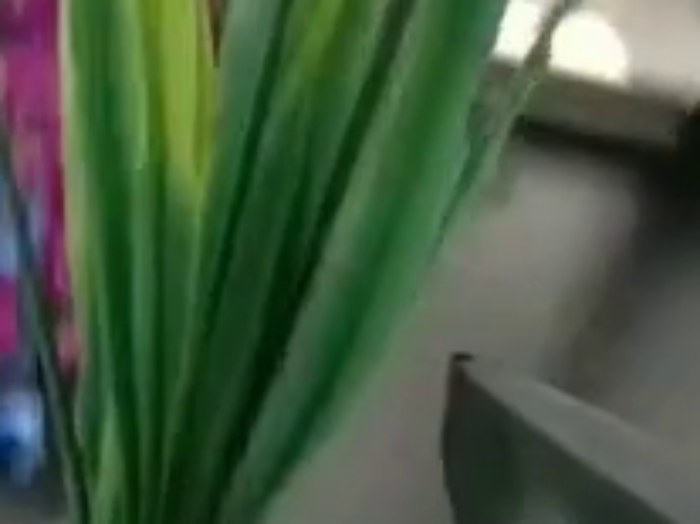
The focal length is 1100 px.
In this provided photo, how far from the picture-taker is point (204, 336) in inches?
4.36

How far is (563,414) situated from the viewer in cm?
9.7

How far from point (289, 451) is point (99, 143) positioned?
40 mm

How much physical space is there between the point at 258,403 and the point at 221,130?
1.18 inches

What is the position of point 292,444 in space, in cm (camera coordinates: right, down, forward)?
(-0.7, 2.0, 12.0)

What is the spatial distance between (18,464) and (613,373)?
252 millimetres

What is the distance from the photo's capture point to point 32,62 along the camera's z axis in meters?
0.401

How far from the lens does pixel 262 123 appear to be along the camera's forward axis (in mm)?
104

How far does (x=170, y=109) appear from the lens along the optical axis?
0.105 m

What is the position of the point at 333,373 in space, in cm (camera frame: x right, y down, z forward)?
(-0.2, 1.1, 11.6)

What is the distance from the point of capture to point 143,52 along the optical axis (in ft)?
0.341

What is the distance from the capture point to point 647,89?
0.685m

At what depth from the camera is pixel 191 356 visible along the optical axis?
111mm

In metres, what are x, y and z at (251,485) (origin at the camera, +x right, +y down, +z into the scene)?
(-0.011, 0.024, 0.121)

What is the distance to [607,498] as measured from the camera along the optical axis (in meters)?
0.084
